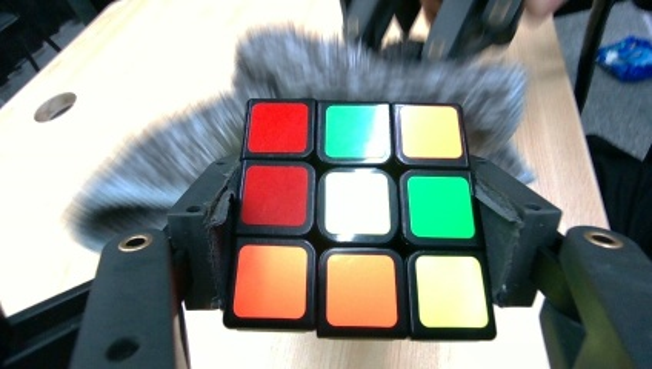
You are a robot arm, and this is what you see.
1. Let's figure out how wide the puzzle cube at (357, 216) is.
6.4 cm.
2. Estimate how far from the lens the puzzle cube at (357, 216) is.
8.8 cm.
